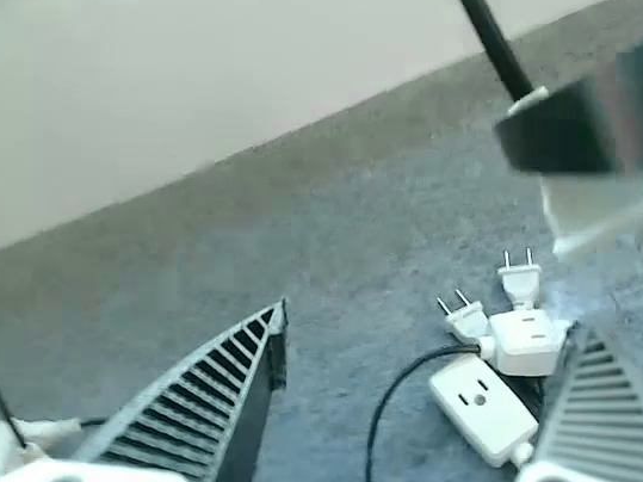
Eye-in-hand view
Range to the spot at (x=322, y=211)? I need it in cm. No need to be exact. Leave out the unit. 40
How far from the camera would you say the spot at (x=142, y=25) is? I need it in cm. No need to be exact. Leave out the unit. 44
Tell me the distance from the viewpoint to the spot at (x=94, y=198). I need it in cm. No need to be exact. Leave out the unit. 53
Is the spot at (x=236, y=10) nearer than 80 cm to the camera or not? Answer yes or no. yes
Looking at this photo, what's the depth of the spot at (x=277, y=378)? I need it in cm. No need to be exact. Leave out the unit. 12
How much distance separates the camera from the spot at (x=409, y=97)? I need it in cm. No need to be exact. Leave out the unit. 46
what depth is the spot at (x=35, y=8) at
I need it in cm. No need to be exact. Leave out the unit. 42
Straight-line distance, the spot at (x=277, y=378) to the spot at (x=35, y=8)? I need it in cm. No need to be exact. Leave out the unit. 42
